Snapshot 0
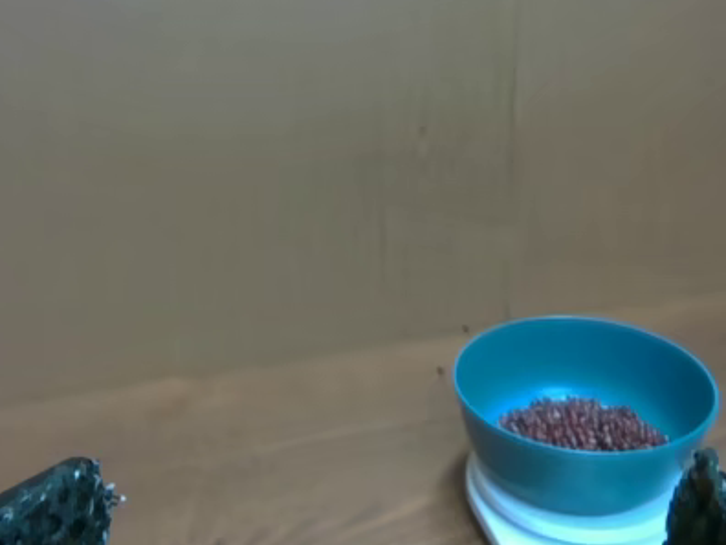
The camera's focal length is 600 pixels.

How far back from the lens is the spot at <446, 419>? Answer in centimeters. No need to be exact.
53 cm
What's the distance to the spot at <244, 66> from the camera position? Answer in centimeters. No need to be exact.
56 cm
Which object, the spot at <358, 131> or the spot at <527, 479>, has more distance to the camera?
the spot at <358, 131>
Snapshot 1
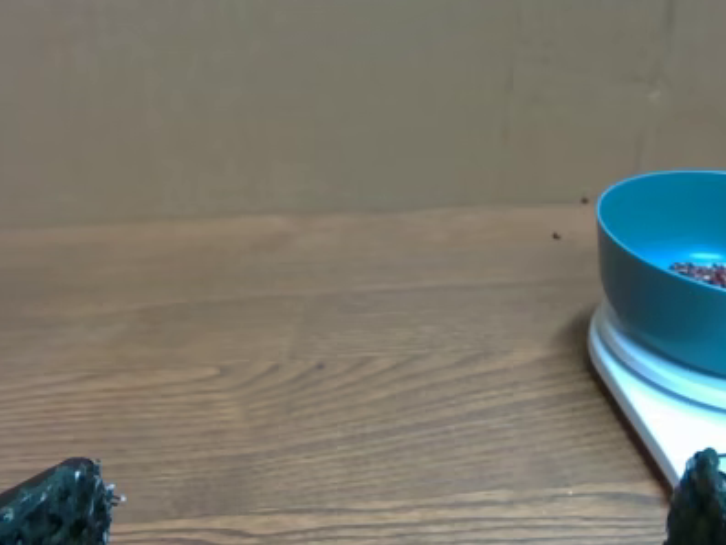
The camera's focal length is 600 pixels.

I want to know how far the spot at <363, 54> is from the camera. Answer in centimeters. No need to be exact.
55 cm
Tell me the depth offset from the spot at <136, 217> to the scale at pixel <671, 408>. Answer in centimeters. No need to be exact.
-31 cm
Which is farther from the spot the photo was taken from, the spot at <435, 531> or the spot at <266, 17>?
the spot at <266, 17>
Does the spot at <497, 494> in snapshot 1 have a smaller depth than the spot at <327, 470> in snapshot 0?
yes
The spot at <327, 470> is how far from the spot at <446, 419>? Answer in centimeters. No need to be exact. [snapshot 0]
12 cm
